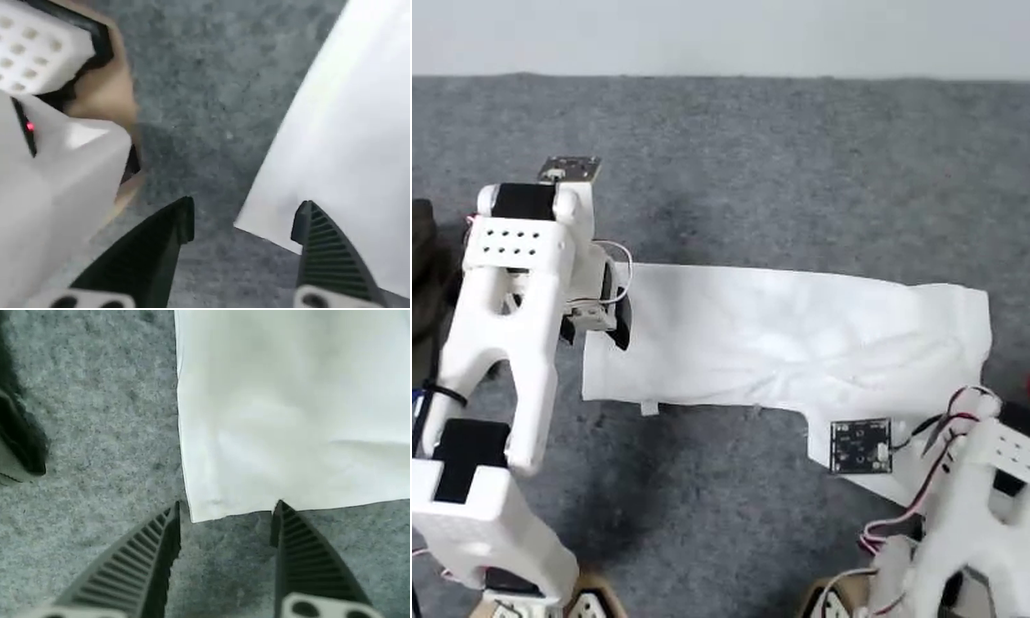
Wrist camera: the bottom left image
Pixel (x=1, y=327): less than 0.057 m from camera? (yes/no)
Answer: no
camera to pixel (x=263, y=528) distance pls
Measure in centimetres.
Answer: 18.1 cm
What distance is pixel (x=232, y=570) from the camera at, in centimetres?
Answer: 20.5 cm
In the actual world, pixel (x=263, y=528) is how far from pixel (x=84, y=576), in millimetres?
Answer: 115 mm
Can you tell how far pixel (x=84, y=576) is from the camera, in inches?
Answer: 3.5 in
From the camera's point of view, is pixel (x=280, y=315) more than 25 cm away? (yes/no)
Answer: no
